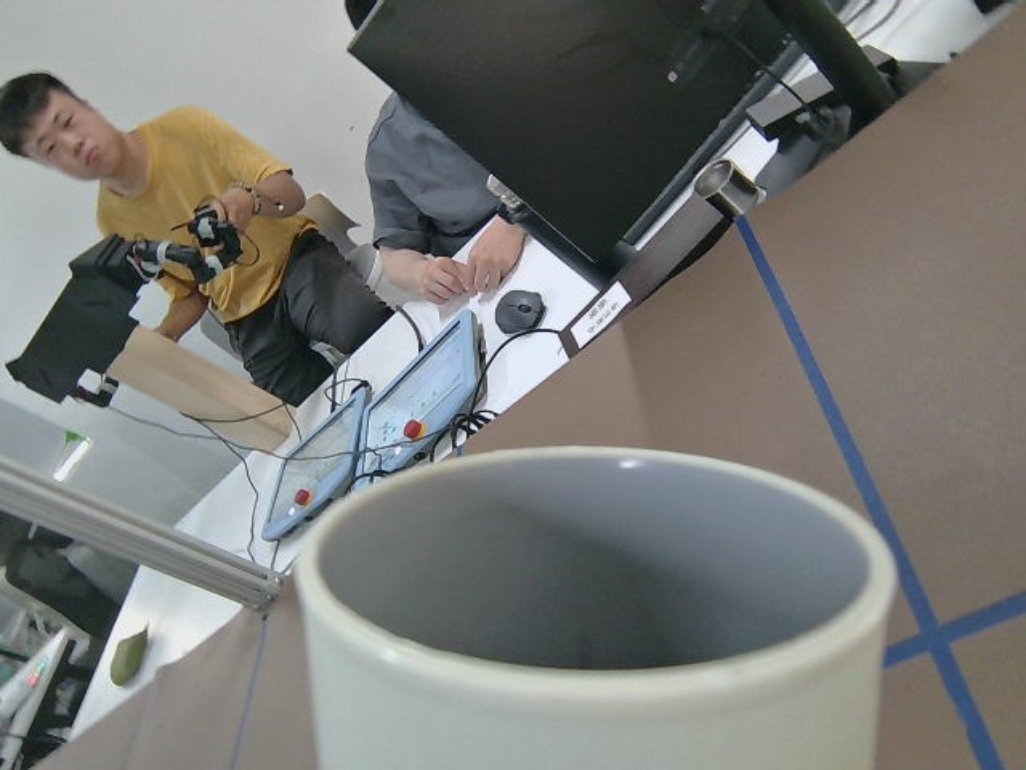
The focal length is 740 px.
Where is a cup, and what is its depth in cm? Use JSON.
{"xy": [561, 608], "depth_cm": 14.9}
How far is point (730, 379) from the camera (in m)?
0.59
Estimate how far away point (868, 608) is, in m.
0.09
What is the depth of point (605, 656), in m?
0.15
